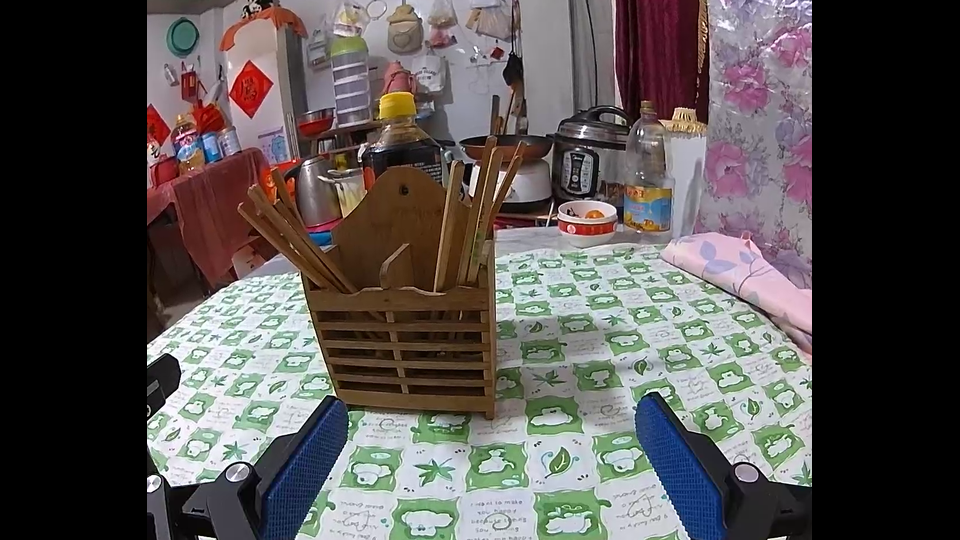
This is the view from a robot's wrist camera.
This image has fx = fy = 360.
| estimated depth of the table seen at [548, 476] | 209mm |
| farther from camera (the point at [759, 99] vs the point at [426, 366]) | the point at [759, 99] |
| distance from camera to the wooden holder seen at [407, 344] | 257mm |
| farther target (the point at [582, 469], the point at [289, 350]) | the point at [289, 350] |
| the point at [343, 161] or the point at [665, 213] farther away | the point at [343, 161] |
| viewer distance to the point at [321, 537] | 165mm |
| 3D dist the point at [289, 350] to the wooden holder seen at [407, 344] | 224mm |
